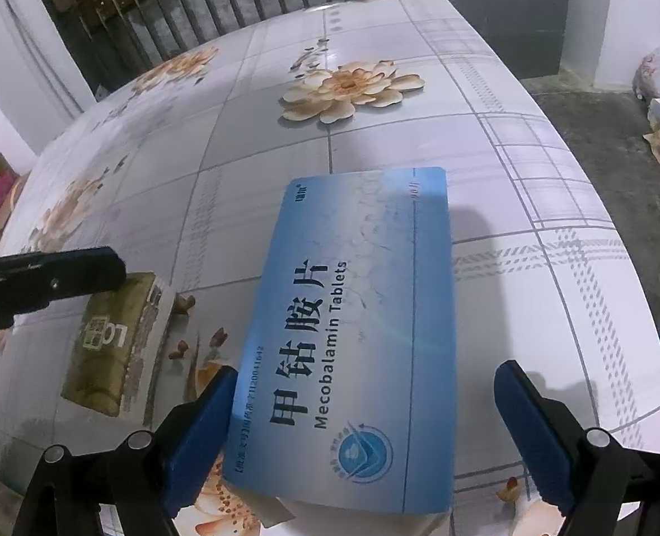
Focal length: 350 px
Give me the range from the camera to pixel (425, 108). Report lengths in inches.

Approx. 8.3 inches

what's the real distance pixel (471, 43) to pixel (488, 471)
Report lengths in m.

Approx. 0.337 meters

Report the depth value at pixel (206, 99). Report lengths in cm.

Approx. 30.1 centimeters

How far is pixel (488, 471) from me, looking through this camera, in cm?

Approx. 9.7 centimeters

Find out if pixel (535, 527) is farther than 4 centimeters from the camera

Yes

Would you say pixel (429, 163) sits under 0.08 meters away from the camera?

No

